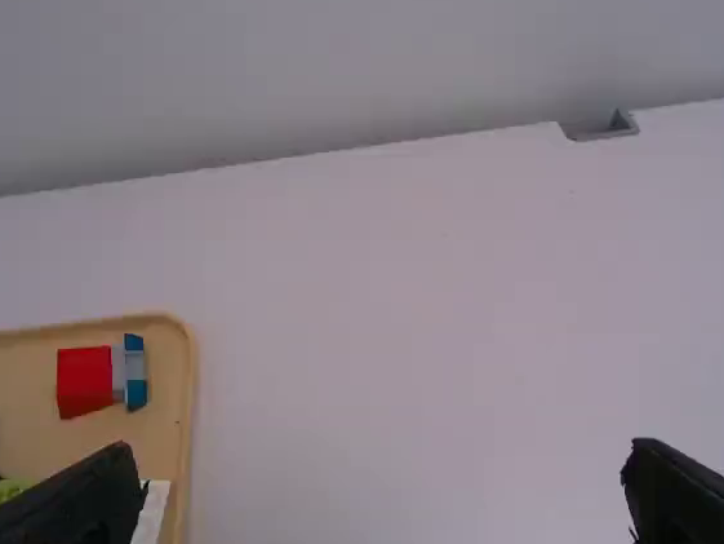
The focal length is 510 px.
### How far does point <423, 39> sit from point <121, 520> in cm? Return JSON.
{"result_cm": 39.8}

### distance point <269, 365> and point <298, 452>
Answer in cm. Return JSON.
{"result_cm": 6.2}

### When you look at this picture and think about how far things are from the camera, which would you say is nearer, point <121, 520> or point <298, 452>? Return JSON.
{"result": "point <121, 520>"}

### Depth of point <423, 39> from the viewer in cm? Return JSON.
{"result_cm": 40.2}

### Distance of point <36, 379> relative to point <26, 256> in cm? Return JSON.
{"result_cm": 11.6}

